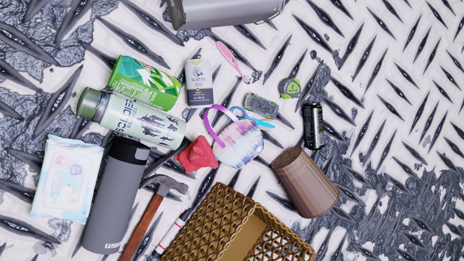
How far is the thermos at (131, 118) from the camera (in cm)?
74.4
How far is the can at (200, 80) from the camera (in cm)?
80.7
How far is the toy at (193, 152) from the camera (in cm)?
79.1
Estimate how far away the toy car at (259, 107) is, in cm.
90.4
